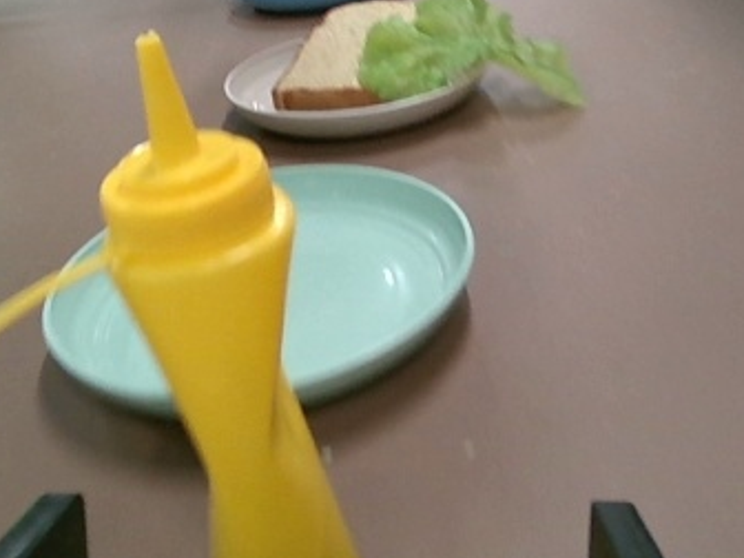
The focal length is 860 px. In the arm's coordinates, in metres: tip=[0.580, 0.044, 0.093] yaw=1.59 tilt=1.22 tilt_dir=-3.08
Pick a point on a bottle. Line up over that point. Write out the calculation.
Bottle: pixel (220, 379)
Going straight down, the gripper lands: below the image
Offset right in the image ≈ -0.031 m
Offset up in the image ≈ 0.042 m
Image right, in the arm's axes = (cos(yaw), sin(yaw)) = (cos(1.59), sin(1.59)) = (-0.019, 1.000)
Image up, in the arm's axes = (-sin(yaw), cos(yaw)) = (-1.000, -0.019)
Move = offset right × image right + offset up × image up = -0.031 × (-0.019, 1.000) + 0.042 × (-1.000, -0.019) = (-0.041, -0.032) m
New position = tip + move = (0.580, 0.044) + (-0.041, -0.032) = (0.539, 0.012) m
Distance to move = √((-0.041)² + (-0.032)²) = 0.052 m
Lined up already (within 0.02 m)? 0.052 ≥ 0.02, so no
